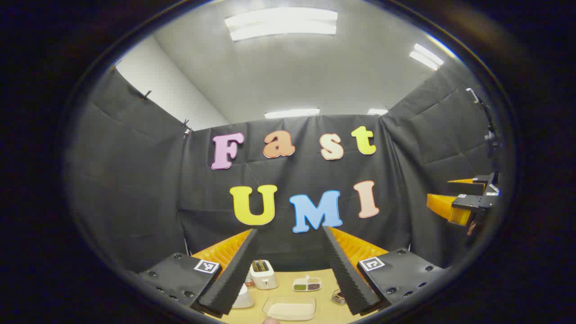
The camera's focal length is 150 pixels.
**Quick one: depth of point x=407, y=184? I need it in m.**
around 0.73 m

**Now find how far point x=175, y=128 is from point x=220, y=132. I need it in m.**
around 0.52 m

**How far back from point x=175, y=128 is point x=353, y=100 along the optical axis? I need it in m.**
around 1.58 m

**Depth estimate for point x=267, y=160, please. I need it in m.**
around 1.12 m

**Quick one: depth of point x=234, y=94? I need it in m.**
around 2.45 m

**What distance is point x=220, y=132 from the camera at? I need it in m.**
around 1.24 m

